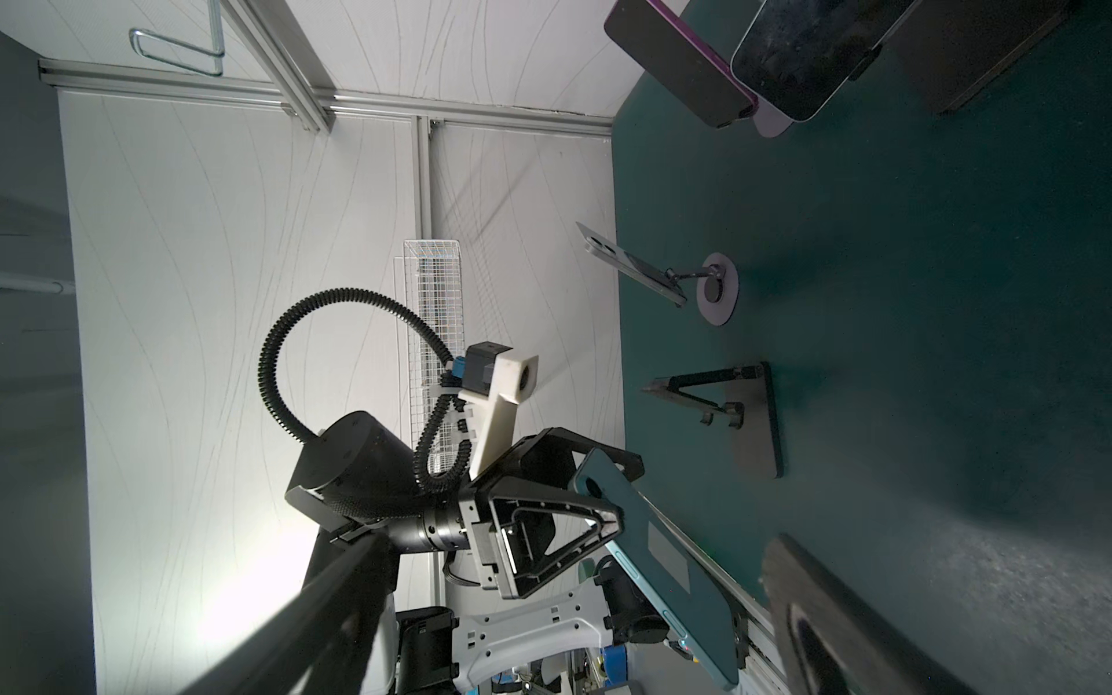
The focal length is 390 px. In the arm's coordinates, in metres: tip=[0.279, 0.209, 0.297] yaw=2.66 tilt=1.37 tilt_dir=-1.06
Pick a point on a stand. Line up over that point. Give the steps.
Stand: at (749, 414)
Spot straight below the gripper: right of the image
Offset right in the image ≈ -0.290 m
Offset up in the image ≈ -0.003 m
Image right, in the arm's axes = (cos(yaw), sin(yaw)) = (cos(2.66), sin(2.66)) = (-0.886, 0.463)
Image up, in the arm's axes = (-sin(yaw), cos(yaw)) = (-0.463, -0.886)
Move = offset right · image right + offset up · image up = -0.290 · (-0.886, 0.463) + (-0.003) · (-0.463, -0.886) = (0.258, -0.132) m
Target = tip + move = (0.279, 0.209) + (0.258, -0.132) = (0.537, 0.077) m
Length of the move = √(0.258² + (-0.132)²) = 0.290 m
Already lined up (within 0.02 m)? 0.290 ≥ 0.02, so no
